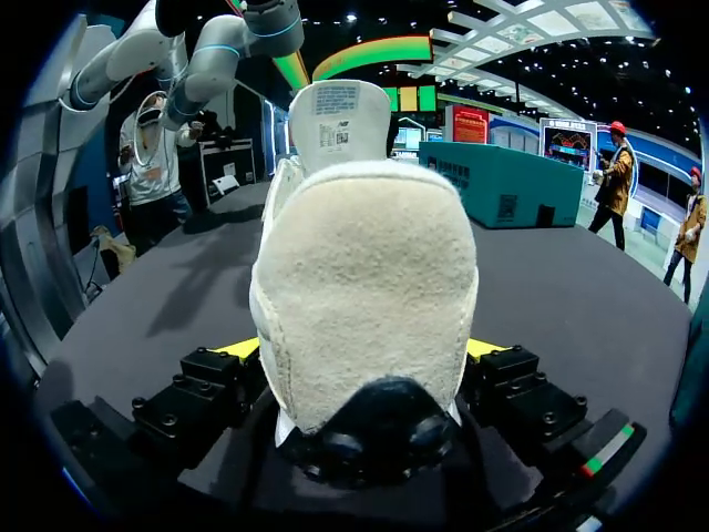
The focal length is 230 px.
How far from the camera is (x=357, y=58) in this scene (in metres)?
5.31

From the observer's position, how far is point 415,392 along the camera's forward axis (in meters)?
0.05

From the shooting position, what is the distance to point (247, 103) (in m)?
4.25

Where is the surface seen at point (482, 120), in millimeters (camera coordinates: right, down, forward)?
(3826, -4177, 5707)

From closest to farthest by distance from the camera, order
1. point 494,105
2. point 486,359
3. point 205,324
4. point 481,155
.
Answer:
point 486,359 → point 205,324 → point 481,155 → point 494,105

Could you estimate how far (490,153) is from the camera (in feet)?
1.03

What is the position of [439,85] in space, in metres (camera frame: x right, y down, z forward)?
(2.605, -5.501, 5.896)

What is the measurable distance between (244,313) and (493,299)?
0.23 metres

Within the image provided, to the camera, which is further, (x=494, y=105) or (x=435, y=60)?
(x=494, y=105)

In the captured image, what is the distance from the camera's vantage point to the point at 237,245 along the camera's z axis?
315 millimetres

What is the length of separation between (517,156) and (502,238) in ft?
0.46

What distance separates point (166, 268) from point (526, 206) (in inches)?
23.24

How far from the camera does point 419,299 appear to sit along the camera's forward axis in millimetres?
53

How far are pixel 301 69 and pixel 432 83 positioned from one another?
419.3cm

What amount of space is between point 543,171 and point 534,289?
0.871ft

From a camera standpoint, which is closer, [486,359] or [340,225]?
[340,225]

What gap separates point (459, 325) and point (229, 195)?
0.80 metres

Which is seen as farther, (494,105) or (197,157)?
(494,105)

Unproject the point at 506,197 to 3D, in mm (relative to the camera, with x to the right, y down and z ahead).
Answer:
(244, -94, 326)

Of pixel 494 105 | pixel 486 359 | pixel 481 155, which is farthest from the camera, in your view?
pixel 494 105

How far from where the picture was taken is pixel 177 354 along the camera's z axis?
13.1cm

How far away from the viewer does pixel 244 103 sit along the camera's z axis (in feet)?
13.54

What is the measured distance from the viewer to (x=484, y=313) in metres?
0.17
